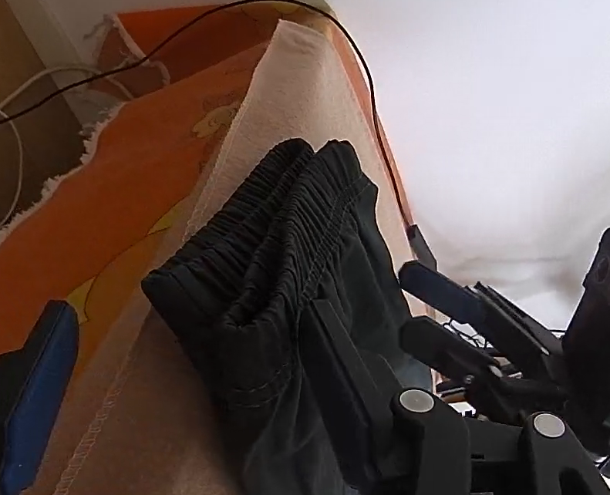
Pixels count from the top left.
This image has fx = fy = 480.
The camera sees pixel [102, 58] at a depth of 48cm.
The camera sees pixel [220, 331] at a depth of 12cm.
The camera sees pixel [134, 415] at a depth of 12cm.
